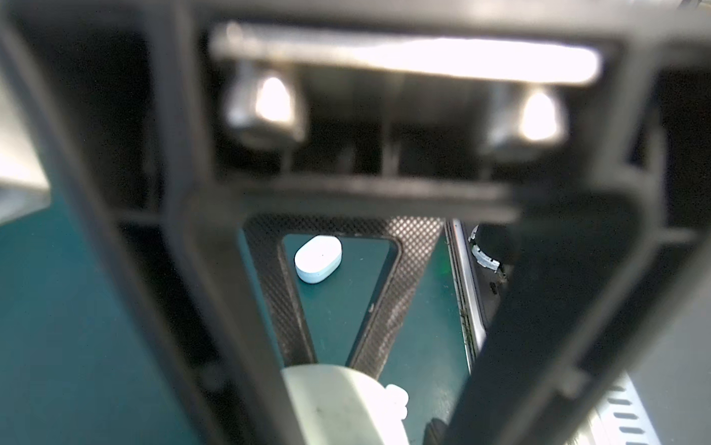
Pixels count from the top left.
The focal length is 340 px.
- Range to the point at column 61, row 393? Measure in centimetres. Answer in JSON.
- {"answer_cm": 29.0}
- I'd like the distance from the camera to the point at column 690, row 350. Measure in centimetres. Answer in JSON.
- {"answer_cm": 34.6}
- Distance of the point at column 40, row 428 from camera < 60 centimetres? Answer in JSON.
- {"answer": true}
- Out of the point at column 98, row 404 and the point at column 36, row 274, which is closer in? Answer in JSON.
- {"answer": "point at column 98, row 404"}
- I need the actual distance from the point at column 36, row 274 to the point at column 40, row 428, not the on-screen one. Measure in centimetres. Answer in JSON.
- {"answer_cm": 19.6}
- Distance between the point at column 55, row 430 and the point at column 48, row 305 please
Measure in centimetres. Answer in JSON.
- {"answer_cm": 14.6}
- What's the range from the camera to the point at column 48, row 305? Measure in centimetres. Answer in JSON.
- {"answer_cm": 35.4}
